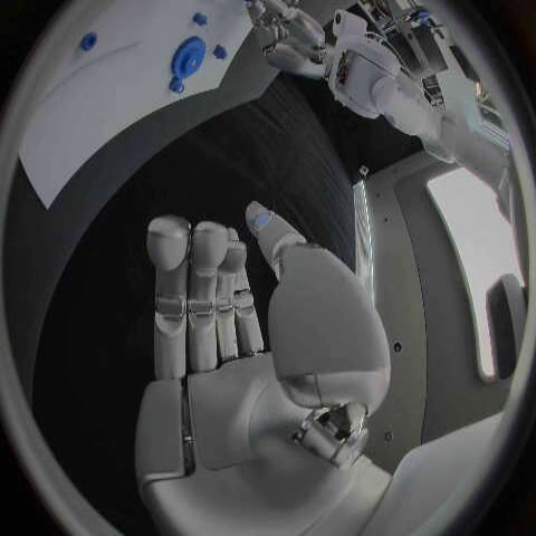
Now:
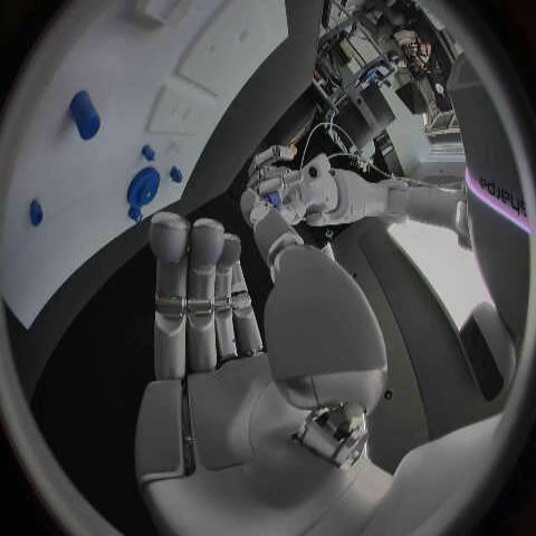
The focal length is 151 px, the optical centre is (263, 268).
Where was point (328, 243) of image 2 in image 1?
[362, 181]
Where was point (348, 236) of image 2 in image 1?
[385, 178]
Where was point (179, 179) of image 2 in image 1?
[223, 56]
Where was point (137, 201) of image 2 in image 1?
[182, 70]
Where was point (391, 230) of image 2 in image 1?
[430, 185]
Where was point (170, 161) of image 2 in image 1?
[216, 38]
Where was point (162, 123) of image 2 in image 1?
out of view
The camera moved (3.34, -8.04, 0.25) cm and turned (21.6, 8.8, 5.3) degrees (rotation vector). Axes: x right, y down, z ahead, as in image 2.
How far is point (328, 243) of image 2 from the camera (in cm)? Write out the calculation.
In image 1: (362, 181)
Lens distortion: too large to triangulate
Depth by eye ~ 304.2 cm
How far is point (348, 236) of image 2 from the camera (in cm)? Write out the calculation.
In image 1: (385, 178)
Lens distortion: too large to triangulate
Depth by eye ~ 255.3 cm
